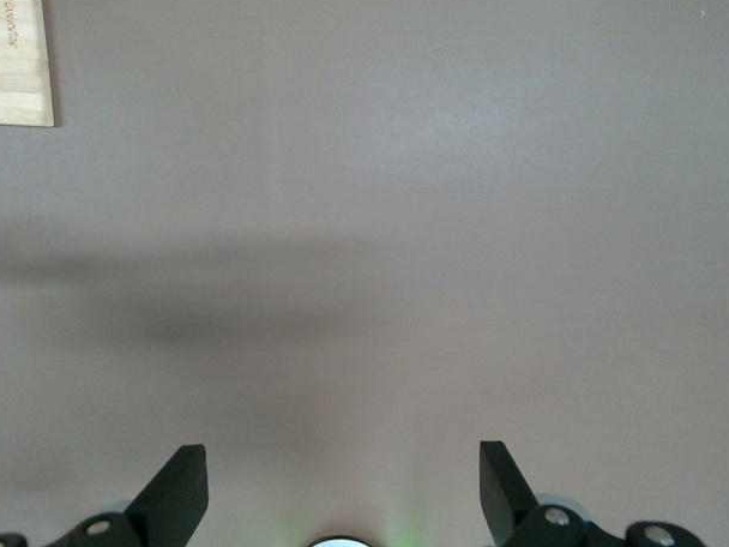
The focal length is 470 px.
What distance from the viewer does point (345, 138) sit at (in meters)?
0.576

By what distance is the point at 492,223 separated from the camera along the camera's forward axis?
592mm

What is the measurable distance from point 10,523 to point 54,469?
0.118 metres

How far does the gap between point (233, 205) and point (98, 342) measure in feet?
0.887

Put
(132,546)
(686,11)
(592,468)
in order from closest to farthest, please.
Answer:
(132,546) → (686,11) → (592,468)

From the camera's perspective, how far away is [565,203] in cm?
58.5

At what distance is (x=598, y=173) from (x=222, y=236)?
1.593ft

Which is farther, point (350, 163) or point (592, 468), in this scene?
point (592, 468)

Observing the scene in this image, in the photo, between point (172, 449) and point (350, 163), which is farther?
point (172, 449)

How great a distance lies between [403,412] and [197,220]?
38.0cm

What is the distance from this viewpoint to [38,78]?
568 millimetres

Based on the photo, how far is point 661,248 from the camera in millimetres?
593

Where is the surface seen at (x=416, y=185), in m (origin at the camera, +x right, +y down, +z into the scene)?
(0.066, -0.111, 0.585)

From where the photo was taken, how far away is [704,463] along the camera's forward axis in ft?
2.145

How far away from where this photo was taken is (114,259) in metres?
0.614

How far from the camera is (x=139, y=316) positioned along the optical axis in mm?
629

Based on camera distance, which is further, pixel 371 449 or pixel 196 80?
pixel 371 449

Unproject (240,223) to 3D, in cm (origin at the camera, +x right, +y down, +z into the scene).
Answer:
(-15.9, -6.4, 60.0)

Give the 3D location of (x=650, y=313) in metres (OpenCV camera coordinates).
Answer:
(0.385, 0.054, 0.611)

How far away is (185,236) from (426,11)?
0.405 m

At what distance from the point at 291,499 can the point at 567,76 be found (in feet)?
2.245

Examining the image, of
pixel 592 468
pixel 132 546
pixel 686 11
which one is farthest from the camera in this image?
pixel 592 468

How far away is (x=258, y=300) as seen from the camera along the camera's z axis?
0.620m
